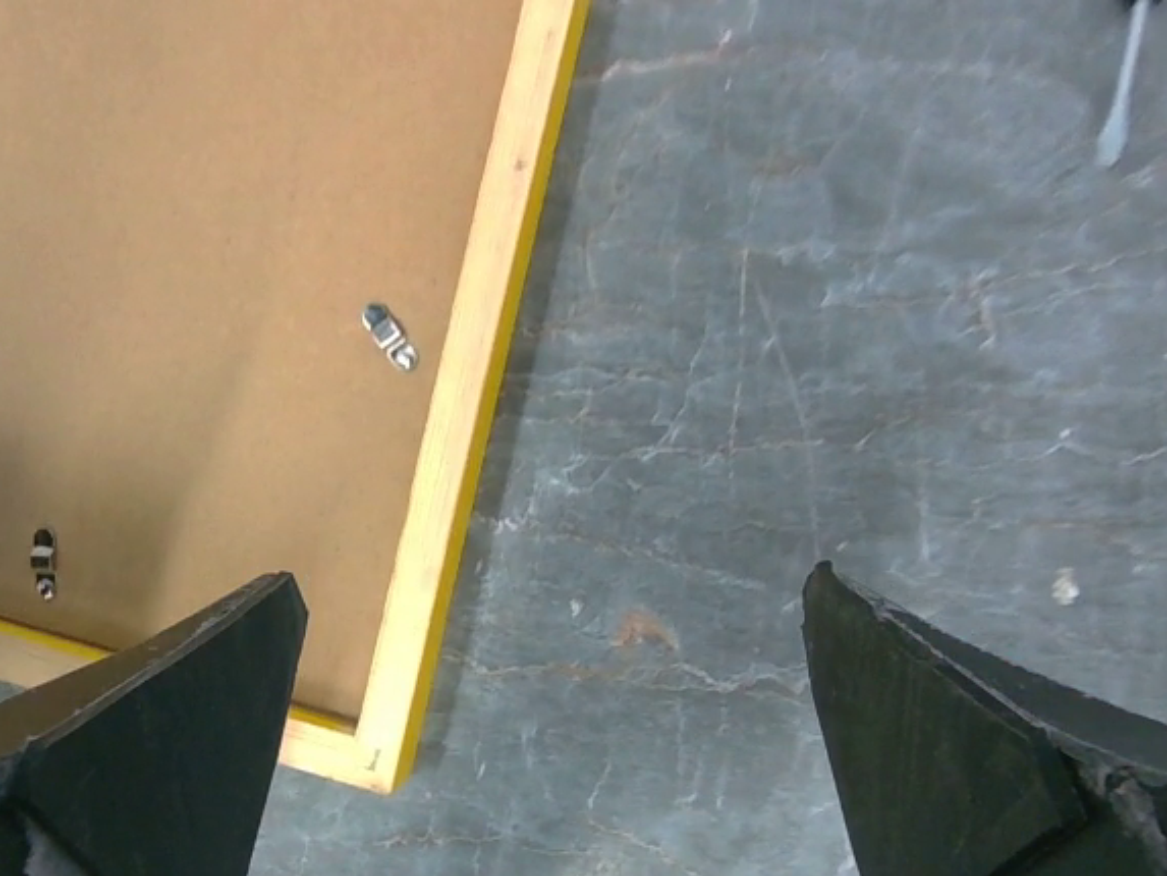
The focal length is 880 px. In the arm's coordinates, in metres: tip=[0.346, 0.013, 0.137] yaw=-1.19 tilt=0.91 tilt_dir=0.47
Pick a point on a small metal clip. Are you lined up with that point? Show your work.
Small metal clip: at (381, 324)
Where the gripper would land if it went straight down: (599, 553)
Error right in the image ≈ -0.066 m
Error up in the image ≈ 0.071 m
Image right, in the arm's axes = (cos(yaw), sin(yaw)) = (cos(-1.19), sin(-1.19)) = (0.372, -0.928)
Image up, in the arm's axes = (-sin(yaw), cos(yaw)) = (0.928, 0.372)
Move = error right × image right + error up × image up = -0.066 × (0.372, -0.928) + 0.071 × (0.928, 0.372) = (0.041, 0.088) m
New position = tip + move = (0.346, 0.013) + (0.041, 0.088) = (0.387, 0.101) m
Length of the move = √(0.041² + 0.088²) = 0.097 m
Lined up (within 0.02 m)? 0.097 ≥ 0.02, so no
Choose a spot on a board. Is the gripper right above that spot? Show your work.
Board: at (70, 212)
Where the gripper would land if it went straight down: (599, 553)
Error right in the image ≈ -0.173 m
Error up in the image ≈ 0.110 m
Image right, in the arm's axes = (cos(yaw), sin(yaw)) = (cos(-1.19), sin(-1.19)) = (0.372, -0.928)
Image up, in the arm's axes = (-sin(yaw), cos(yaw)) = (0.928, 0.372)
Move = error right × image right + error up × image up = -0.173 × (0.372, -0.928) + 0.110 × (0.928, 0.372) = (0.038, 0.201) m
New position = tip + move = (0.346, 0.013) + (0.038, 0.201) = (0.384, 0.214) m
Length of the move = √(0.038² + 0.201²) = 0.205 m
Lined up (within 0.02 m)? 0.205 ≥ 0.02, so no
